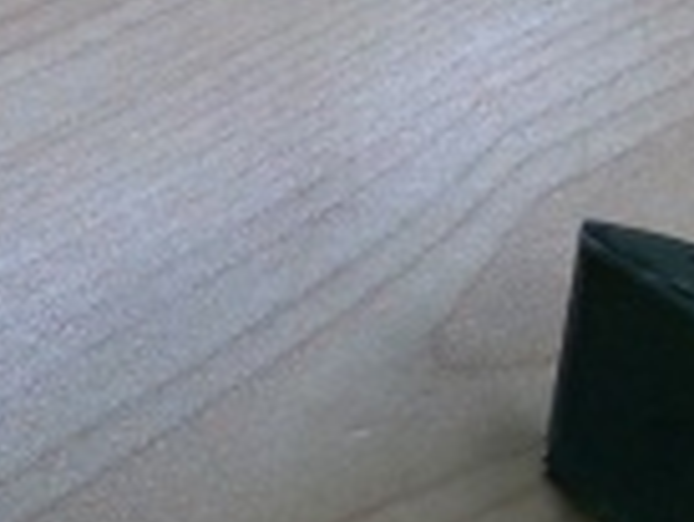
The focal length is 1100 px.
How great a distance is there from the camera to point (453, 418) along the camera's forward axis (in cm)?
11.3

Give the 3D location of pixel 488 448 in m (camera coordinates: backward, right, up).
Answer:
(-0.112, 0.013, -0.018)

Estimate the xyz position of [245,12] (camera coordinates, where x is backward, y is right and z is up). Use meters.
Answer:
(-0.130, -0.012, 0.029)

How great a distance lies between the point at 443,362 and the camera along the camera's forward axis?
4.54 inches

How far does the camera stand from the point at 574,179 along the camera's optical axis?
0.129m

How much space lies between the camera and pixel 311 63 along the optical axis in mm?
129

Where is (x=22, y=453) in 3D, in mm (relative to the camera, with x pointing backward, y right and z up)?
(-102, -31, -18)

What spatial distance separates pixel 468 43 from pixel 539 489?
0.172ft

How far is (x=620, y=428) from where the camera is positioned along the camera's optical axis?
0.298 ft

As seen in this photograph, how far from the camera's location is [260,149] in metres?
0.122

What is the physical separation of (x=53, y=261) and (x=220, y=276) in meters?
0.017

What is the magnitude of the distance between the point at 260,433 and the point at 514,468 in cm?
2.4

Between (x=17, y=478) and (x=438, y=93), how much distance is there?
0.064 metres

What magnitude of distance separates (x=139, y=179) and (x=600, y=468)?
0.053 meters

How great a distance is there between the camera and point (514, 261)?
12.3 cm

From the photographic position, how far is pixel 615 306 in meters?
0.089

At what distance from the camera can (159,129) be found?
121mm

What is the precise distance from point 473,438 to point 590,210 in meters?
0.030
